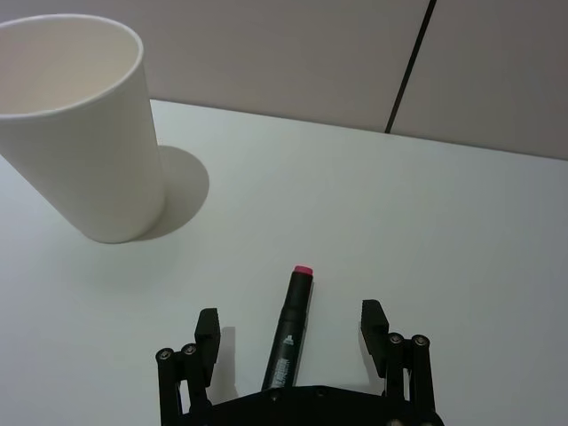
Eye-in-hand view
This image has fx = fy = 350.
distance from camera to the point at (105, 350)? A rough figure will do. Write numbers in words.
Twenty-one centimetres.

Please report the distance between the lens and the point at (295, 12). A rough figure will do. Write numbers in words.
Twenty-four centimetres.

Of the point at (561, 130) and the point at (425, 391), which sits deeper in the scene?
The point at (561, 130).

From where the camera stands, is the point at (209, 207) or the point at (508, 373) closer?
The point at (508, 373).

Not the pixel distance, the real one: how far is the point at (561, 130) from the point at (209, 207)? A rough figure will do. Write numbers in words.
Twenty-eight centimetres.

